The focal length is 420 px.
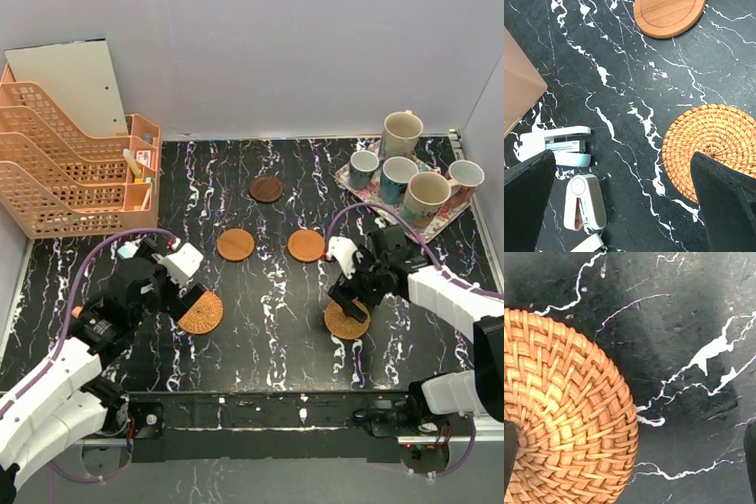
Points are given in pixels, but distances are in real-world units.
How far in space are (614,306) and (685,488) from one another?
82 millimetres

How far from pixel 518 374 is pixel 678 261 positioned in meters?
0.068

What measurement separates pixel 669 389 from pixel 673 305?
32 mm

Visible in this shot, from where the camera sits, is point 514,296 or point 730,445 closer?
point 514,296

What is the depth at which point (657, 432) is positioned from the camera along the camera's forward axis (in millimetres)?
165

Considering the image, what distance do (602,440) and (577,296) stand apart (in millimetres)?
53

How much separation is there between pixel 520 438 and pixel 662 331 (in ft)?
0.214

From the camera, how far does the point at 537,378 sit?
148mm

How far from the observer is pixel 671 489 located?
0.570 feet

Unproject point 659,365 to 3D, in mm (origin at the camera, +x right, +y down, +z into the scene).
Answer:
(11, -5, 155)

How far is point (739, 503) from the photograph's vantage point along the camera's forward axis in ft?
0.581

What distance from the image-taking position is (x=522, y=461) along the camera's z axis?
0.157 meters

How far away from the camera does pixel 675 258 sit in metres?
0.143

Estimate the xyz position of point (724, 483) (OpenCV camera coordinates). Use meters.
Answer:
(0.040, 0.045, 0.174)

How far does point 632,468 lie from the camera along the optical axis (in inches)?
6.34

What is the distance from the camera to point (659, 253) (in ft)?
0.466

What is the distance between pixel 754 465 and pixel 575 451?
65 mm

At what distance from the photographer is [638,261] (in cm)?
14.3

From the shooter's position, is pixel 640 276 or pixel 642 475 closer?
pixel 640 276

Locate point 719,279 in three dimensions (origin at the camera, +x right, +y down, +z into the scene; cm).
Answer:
(3.2, -3.5, 14.5)
